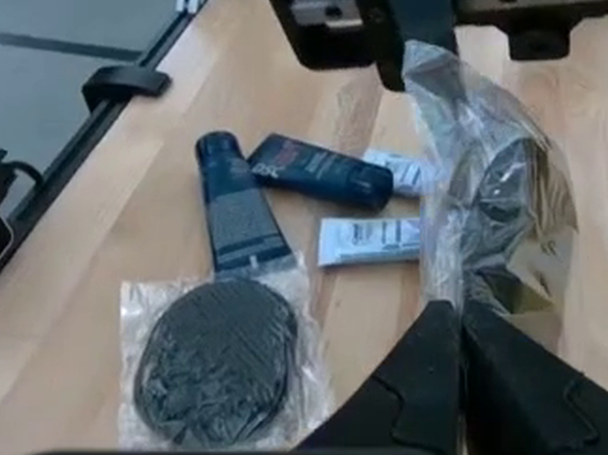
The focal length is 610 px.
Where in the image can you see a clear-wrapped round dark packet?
(488, 202)

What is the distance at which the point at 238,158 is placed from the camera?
15.36 inches

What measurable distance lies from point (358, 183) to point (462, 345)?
29.1 cm

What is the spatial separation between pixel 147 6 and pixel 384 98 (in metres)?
2.100

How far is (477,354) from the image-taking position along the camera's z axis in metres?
0.082

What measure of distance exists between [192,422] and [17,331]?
114 mm

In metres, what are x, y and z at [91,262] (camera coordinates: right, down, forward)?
(-0.118, 0.020, 0.367)

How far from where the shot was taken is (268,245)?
35.6cm

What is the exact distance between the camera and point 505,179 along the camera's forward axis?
0.124 meters

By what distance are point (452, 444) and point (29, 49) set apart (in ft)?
7.720

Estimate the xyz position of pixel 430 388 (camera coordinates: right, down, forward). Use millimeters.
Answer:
(15, 19, 70)

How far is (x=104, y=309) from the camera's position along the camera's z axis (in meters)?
0.343

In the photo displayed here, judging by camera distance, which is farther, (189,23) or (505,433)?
(189,23)

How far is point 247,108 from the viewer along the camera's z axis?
1.530 ft

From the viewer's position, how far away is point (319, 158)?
0.393m

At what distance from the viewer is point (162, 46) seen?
53.1 cm

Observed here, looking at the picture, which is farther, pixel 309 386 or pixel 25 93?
pixel 25 93

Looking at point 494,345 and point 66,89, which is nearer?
point 494,345
